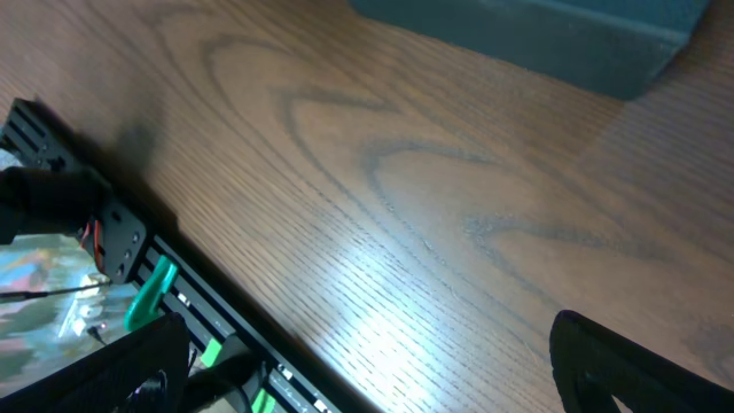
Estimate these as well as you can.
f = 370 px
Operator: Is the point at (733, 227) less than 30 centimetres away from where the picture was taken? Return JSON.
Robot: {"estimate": true}
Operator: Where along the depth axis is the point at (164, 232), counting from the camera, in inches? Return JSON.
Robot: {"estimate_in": 14.3}
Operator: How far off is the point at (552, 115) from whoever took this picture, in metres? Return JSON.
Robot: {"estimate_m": 0.241}
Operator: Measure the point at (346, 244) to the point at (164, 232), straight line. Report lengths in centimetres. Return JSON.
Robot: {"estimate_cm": 19.4}
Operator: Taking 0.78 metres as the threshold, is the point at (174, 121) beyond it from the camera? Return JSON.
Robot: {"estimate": false}
